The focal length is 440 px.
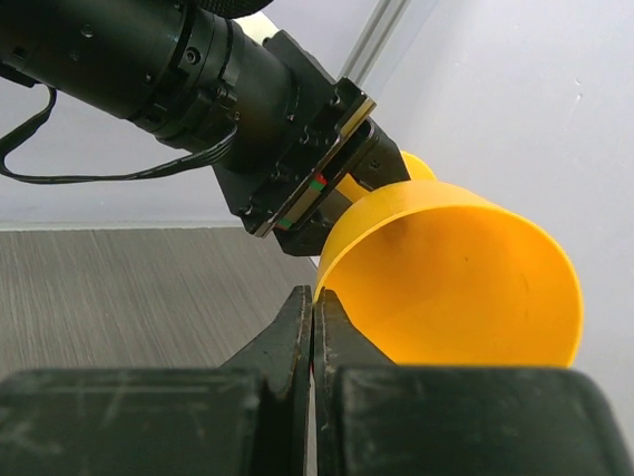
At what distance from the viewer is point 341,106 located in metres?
0.178

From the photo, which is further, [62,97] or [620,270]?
[62,97]

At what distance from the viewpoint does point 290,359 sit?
0.085 m

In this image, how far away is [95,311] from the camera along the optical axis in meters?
0.498

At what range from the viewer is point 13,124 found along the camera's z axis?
1.642 ft

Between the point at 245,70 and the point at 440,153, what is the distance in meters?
0.487

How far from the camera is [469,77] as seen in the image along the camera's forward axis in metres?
0.579

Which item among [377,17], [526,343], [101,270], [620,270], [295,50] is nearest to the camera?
[526,343]

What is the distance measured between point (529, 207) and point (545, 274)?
432mm

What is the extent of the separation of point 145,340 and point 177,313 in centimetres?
5.9

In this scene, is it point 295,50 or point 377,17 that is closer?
point 295,50

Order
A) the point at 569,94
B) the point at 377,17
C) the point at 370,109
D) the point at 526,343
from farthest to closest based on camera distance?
the point at 377,17 > the point at 569,94 > the point at 370,109 > the point at 526,343

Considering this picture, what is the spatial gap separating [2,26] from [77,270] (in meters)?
0.452

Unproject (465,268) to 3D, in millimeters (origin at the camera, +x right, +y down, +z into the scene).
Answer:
(61, 12, 179)

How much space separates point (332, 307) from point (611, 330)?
47.9cm

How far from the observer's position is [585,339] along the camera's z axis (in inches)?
19.24

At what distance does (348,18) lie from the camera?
63.4cm

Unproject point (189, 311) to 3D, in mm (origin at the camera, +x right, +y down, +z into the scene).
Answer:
(-163, 95, 562)

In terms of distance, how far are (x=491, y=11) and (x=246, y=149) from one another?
509mm

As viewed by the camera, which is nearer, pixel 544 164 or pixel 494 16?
pixel 544 164

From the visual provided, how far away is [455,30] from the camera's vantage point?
0.592 meters

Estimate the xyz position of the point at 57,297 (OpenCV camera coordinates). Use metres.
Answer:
(-0.291, 0.066, 0.488)

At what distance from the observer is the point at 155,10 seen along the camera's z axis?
148mm
